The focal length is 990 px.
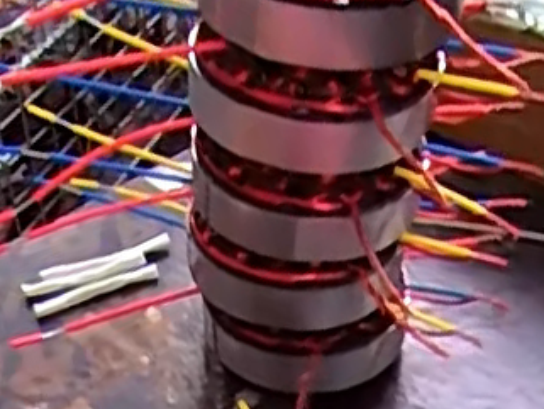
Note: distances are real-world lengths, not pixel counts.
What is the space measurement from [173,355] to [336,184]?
138 millimetres

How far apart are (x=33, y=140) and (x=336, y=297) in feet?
2.471

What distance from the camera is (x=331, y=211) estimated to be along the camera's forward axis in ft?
1.128

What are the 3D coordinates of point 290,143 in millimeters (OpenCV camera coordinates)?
(6, -21, 338)

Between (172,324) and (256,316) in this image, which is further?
(172,324)

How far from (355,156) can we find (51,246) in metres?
0.209

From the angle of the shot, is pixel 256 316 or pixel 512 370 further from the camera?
pixel 512 370

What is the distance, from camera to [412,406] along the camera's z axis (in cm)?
41.0

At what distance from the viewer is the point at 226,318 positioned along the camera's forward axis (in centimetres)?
39.9

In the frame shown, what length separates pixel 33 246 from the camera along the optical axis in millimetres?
487

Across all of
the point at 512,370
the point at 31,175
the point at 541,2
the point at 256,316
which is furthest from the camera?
the point at 31,175

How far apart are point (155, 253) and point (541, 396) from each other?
0.624ft

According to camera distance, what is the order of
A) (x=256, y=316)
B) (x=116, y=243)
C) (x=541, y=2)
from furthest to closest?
(x=541, y=2)
(x=116, y=243)
(x=256, y=316)

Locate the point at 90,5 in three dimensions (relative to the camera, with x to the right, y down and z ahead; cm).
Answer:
(-22.9, -25.0, 123.9)

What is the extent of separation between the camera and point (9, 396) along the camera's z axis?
0.416 m

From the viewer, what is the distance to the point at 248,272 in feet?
1.232

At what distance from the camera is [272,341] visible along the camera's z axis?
1.286ft

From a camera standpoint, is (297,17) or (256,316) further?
(256,316)

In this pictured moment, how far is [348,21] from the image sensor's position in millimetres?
299

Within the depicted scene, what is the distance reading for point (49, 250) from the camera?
0.483 meters

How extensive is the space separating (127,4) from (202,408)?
945mm

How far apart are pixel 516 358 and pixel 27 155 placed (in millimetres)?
761

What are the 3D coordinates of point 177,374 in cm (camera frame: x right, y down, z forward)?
(-4.1, 7.3, 42.4)
